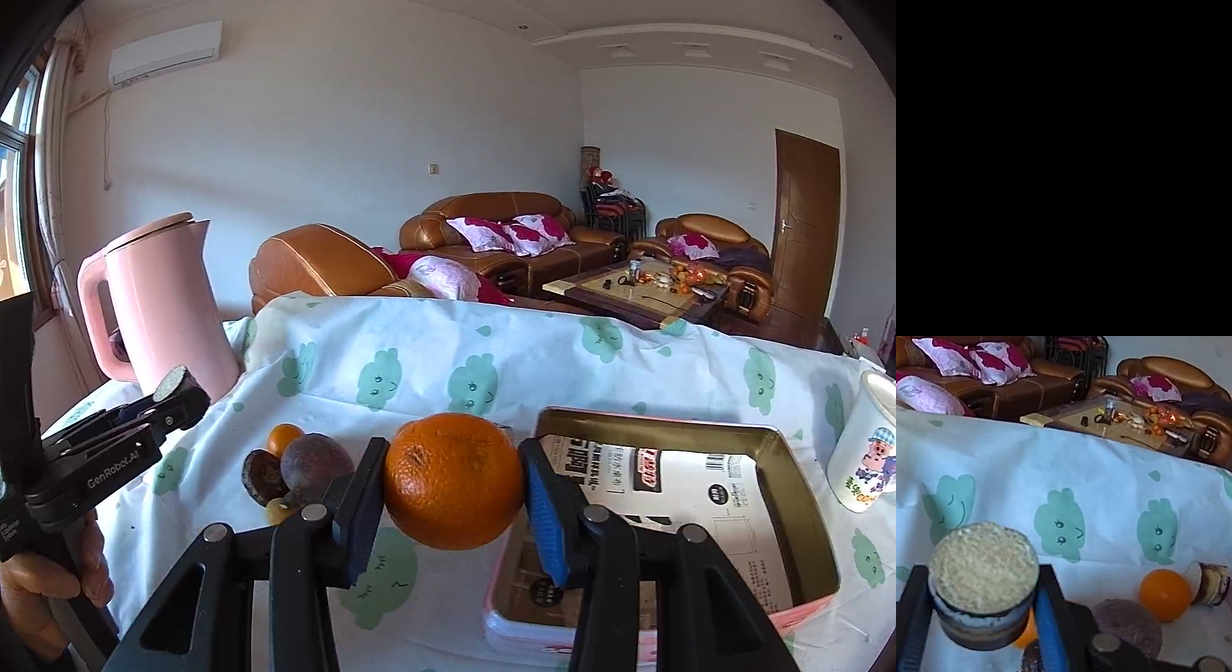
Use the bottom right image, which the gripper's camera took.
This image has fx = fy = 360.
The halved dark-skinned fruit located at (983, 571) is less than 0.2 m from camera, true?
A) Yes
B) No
A
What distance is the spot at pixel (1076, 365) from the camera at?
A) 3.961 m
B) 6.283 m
A
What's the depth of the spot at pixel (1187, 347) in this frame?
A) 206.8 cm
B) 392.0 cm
B
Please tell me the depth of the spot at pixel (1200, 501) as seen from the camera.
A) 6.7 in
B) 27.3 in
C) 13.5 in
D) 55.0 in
C
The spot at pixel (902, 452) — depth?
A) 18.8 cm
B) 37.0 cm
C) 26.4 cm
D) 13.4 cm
C
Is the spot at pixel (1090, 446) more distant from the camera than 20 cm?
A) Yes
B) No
A
